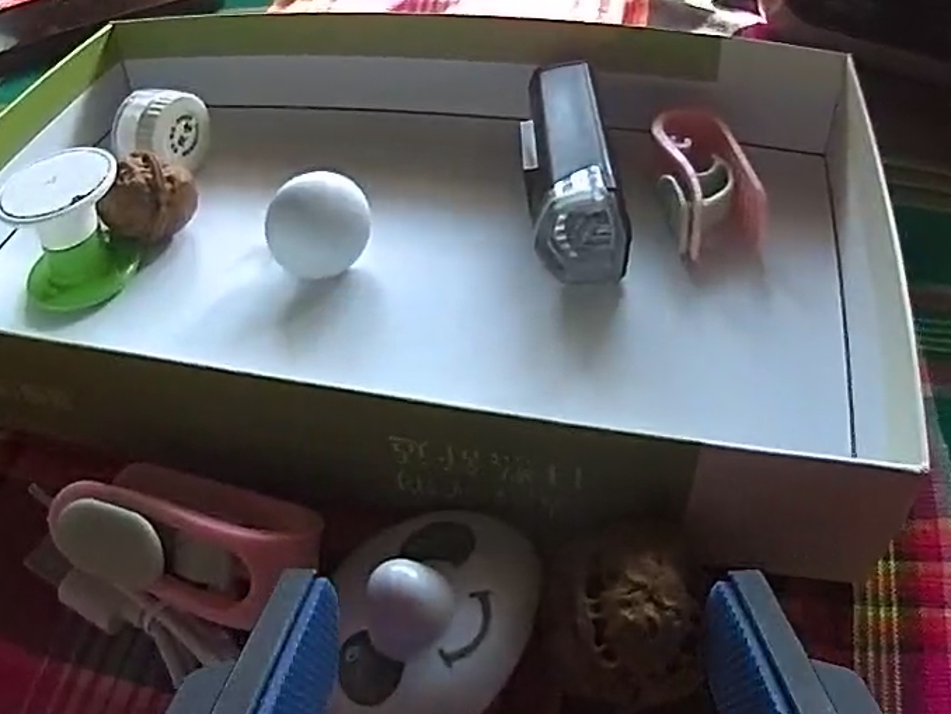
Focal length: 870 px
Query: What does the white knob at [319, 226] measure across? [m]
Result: The white knob at [319, 226]: about 0.026 m.
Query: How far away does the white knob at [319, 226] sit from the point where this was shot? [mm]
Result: 198 mm, roughly.
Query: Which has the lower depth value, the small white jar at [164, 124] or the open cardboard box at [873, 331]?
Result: The open cardboard box is nearer.
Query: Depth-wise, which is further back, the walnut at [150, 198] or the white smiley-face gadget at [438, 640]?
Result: The walnut is the more distant one.
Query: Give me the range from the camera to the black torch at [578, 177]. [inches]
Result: It's roughly 7.6 in from the lens.
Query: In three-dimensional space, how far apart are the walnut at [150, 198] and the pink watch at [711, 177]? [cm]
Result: 14.6 cm or so.
